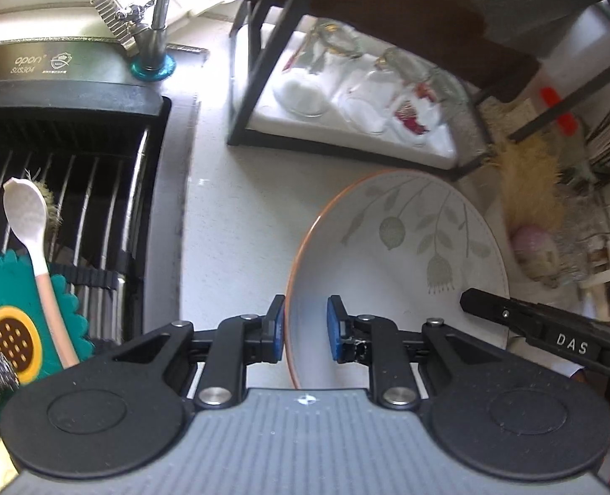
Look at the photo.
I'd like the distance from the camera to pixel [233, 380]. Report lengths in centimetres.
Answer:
6.8 centimetres
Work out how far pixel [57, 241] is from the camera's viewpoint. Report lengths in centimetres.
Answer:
23.0 centimetres
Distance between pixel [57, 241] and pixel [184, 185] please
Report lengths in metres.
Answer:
0.152 metres
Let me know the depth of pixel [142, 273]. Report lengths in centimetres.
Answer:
19.5 centimetres
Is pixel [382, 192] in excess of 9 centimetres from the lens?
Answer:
yes
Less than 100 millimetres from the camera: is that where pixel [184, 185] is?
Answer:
no
